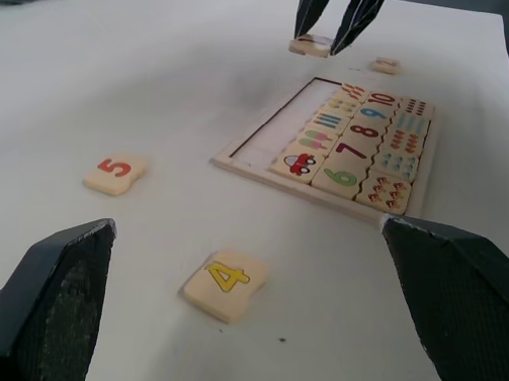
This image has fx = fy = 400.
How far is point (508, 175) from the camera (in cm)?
27.9
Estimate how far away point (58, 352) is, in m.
0.066
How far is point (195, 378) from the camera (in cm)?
14.5
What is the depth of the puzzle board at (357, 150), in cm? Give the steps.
Physical size ≈ 12.6 cm
Opposite edges: (256, 124), (430, 169)
Size in the image = √((430 − 256)² + (169 − 124)²) = 180 px
Depth = focal length × physical size ÷ size in the image = 400 × 12.6 ÷ 180 = 28.0 cm
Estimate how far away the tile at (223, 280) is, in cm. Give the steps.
Physical size ≈ 2.7 cm
Opposite edges: (202, 266), (250, 298)
Size in the image = √((250 − 202)² + (298 − 266)²) = 58 px
Depth = focal length × physical size ÷ size in the image = 400 × 2.7 ÷ 58 = 18.6 cm
